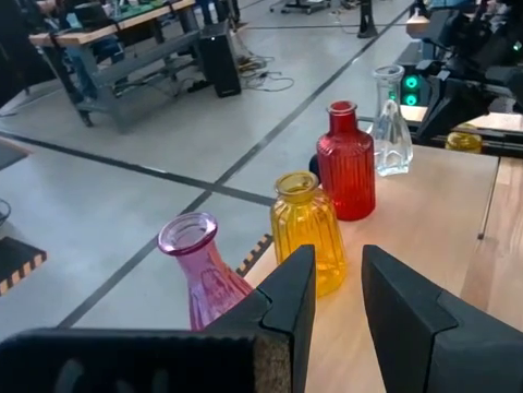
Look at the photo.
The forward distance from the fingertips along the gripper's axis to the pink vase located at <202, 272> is 8.6 centimeters.
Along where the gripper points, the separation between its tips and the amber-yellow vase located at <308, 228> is 16.5 centimeters.
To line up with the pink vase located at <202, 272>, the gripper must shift left.
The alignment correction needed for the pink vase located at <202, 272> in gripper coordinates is 7.5 centimeters to the left and 5.7 centimeters down.
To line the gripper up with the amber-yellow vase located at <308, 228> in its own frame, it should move 1.2 centimeters to the left and 6.4 centimeters down.
